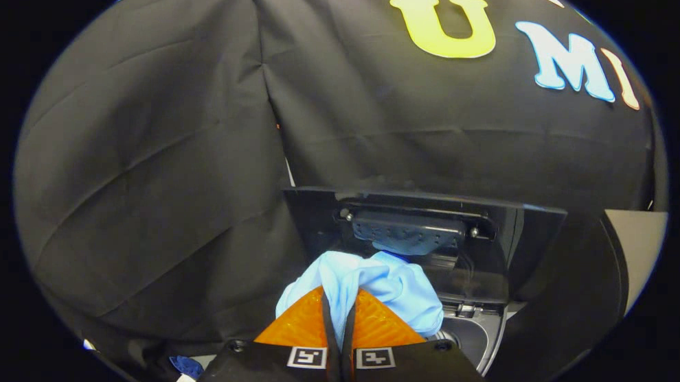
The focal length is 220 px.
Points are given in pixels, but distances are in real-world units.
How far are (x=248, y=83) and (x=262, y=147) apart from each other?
0.843 feet

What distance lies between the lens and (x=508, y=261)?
0.685 ft

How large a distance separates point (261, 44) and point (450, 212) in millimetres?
821

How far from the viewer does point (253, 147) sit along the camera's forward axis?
26.42 inches

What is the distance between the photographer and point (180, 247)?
20.82 inches

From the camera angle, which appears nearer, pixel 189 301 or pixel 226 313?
pixel 189 301

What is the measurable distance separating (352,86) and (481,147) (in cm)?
45.7

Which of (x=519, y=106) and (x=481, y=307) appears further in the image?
(x=519, y=106)

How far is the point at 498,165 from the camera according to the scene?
58.0cm

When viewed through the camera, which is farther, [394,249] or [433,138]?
[433,138]

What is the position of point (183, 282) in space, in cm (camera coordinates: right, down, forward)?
(-50.2, 32.6, 53.2)

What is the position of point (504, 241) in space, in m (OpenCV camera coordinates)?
(0.188, 0.065, 0.201)

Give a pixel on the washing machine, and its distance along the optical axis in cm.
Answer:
(481,341), 20.4 cm

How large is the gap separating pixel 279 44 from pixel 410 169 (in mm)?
670

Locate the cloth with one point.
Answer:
(379,285)

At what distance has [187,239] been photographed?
54.5cm

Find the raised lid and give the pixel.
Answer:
(420, 231)

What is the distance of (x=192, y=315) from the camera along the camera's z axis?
542mm

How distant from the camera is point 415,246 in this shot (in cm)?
24.4

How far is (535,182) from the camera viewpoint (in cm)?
52.8
